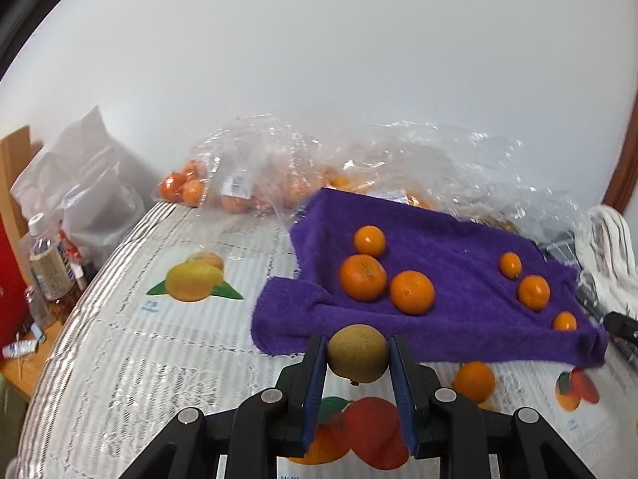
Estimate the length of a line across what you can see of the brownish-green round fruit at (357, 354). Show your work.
Actual span ≈ 2.5 cm
Edges: (357, 324), (357, 383)
Apparent span = 383 - 324 = 59 px
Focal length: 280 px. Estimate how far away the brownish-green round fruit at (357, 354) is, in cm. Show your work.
Depth = focal length × actual span / apparent span = 280 × 2.5 / 59 = 11.9 cm
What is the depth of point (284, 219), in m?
0.32
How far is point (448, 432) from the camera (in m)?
0.06
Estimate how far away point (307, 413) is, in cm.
7.2
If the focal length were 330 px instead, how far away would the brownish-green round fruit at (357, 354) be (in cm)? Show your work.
Depth = focal length × actual span / apparent span = 330 × 2.5 / 59 = 14.0 cm
